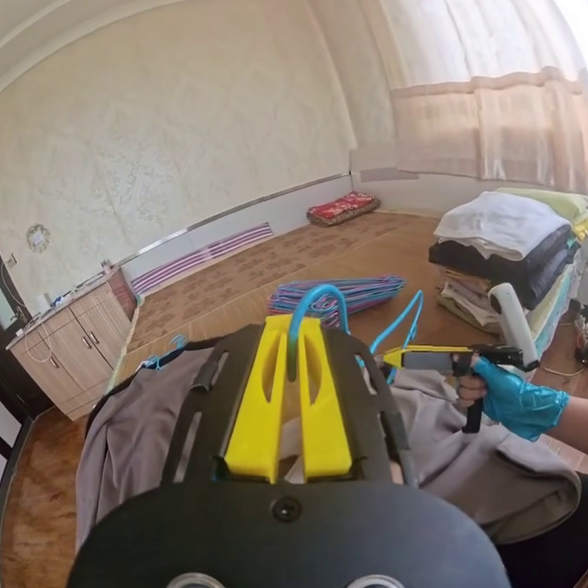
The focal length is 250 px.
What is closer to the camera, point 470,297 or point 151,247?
point 470,297

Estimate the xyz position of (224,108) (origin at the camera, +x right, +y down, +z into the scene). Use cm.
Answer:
(-57.7, -155.7, 170.5)

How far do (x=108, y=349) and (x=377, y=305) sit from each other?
6.056 ft

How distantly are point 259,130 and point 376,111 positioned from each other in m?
1.041

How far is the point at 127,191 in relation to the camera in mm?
1621

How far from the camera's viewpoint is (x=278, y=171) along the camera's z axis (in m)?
2.063

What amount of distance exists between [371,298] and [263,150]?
180.2cm

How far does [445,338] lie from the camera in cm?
59.3

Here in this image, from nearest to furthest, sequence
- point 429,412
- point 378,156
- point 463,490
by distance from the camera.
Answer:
point 463,490 → point 429,412 → point 378,156

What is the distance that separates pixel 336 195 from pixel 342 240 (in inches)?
38.30

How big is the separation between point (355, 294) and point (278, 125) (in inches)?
76.15

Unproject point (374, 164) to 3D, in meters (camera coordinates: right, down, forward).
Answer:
(0.722, -1.185, 2.028)

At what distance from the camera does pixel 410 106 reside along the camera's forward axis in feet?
4.727

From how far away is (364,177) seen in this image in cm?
218.4

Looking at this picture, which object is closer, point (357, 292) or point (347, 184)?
point (357, 292)

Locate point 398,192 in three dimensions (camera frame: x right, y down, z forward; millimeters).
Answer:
(867, -855, 1875)

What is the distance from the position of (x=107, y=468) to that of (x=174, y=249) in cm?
176.9

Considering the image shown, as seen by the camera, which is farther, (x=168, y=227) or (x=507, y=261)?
(x=168, y=227)

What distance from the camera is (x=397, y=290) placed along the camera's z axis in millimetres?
763

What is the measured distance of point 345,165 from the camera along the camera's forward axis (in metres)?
2.290

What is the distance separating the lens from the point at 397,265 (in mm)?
1063

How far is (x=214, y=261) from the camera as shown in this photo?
2.034 meters

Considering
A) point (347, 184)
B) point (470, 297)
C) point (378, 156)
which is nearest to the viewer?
point (470, 297)
